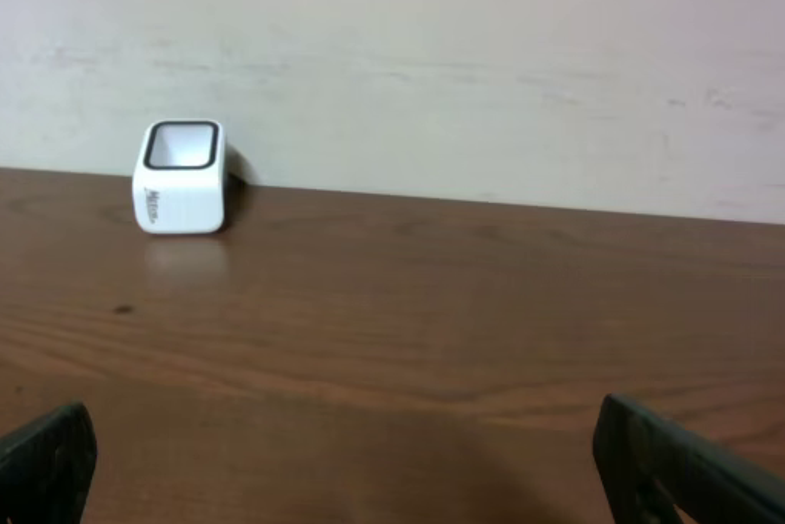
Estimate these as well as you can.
Input: Right or left: which way to slide the gripper toward the white barcode scanner @ [178, 174]?
Output: left
Input: What's the remaining forward stroke to the white barcode scanner @ [178, 174], in inches?
Output: 15.7
